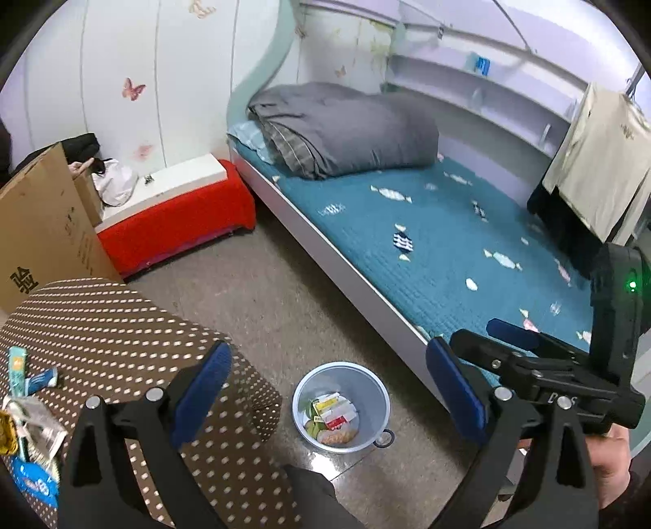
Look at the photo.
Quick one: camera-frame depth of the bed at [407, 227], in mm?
800 mm

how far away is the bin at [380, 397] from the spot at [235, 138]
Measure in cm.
134.5 cm

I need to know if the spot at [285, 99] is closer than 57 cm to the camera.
no

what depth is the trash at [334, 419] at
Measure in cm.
72.0 cm

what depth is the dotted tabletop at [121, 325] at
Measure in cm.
18.1 cm

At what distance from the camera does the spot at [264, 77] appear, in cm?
101.6 cm

